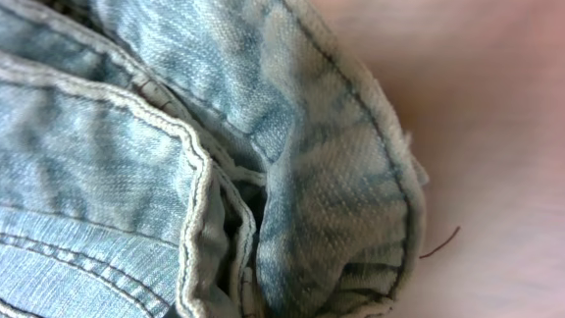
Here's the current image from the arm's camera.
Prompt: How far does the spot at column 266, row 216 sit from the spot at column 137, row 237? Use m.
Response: 0.071 m

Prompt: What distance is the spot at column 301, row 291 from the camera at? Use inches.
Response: 3.5 in

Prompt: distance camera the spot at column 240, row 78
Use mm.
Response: 97 mm

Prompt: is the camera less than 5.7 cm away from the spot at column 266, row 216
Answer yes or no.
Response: no

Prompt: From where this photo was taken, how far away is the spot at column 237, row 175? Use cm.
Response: 11.1 cm

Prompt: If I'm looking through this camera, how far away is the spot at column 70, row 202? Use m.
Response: 0.148 m

